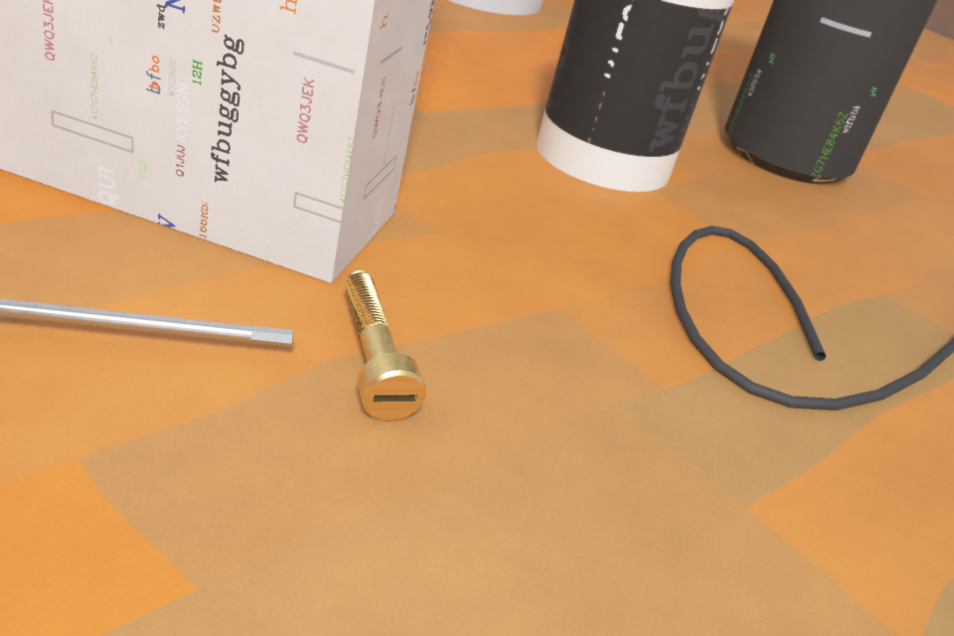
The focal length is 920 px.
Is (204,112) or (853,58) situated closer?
(204,112)

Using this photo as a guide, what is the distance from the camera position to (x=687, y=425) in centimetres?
24.3

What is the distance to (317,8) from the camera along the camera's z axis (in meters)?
0.223

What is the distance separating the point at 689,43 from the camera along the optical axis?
13.07 inches

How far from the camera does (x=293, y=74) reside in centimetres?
23.3

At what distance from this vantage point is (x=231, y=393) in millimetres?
215

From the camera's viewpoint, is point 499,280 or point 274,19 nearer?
point 274,19

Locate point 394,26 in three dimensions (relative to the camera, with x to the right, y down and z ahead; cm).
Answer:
(-2.1, -7.5, 23.9)

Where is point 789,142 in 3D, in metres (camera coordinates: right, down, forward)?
(0.135, -0.076, 0.400)

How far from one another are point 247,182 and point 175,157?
0.022m

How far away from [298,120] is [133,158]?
2.13 inches

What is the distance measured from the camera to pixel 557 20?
0.552 meters

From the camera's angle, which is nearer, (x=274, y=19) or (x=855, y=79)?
(x=274, y=19)

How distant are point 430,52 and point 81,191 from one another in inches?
8.85

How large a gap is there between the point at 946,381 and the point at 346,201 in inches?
7.70

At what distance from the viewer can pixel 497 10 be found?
53.5 cm

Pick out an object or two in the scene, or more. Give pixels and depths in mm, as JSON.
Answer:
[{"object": "bolt", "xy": [386, 369], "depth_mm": 211}]

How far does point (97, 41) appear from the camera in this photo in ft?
0.799
